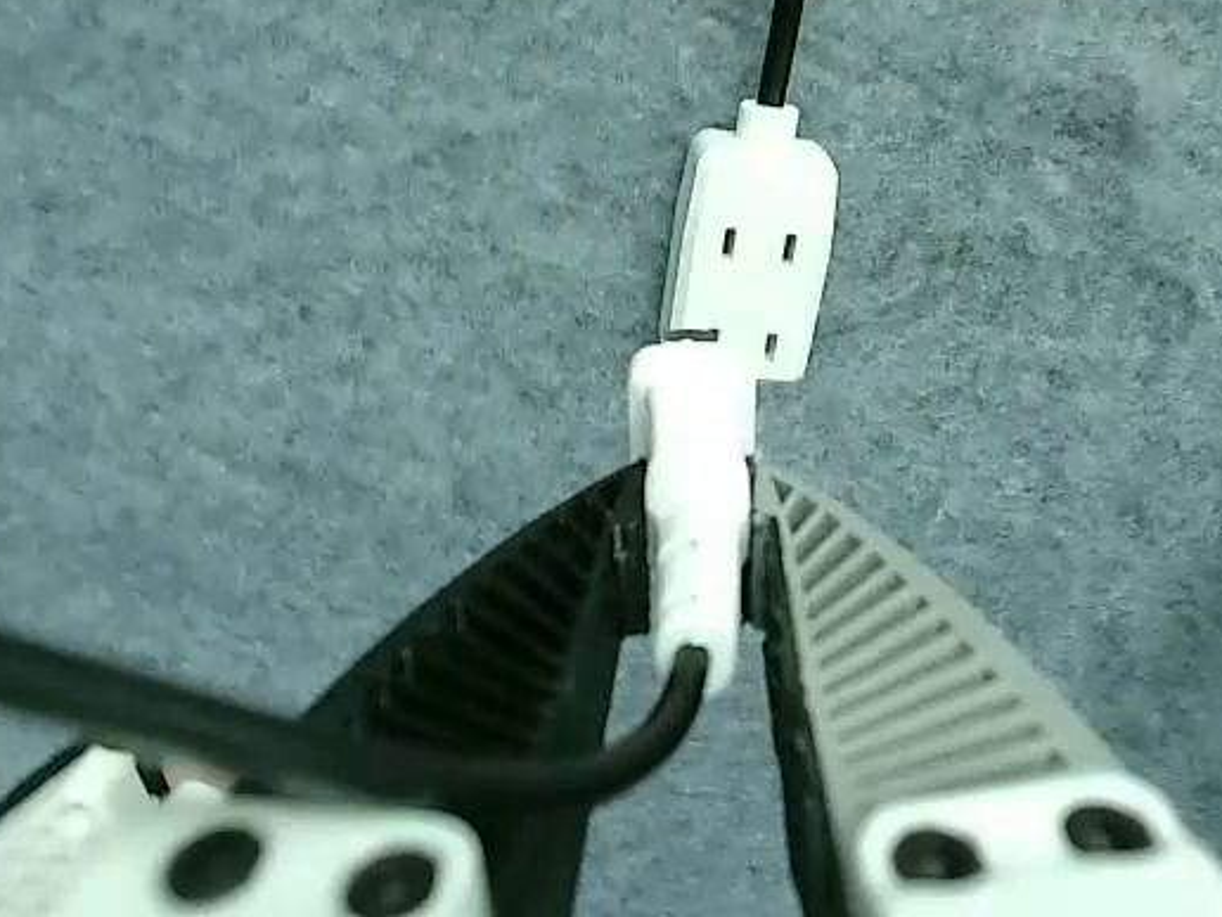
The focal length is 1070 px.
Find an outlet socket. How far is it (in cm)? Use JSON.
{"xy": [751, 249], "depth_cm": 20.7}
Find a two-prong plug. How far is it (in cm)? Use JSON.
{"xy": [692, 517], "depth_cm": 11.7}
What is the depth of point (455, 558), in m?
0.252
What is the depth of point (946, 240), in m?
0.231
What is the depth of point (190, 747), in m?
0.072
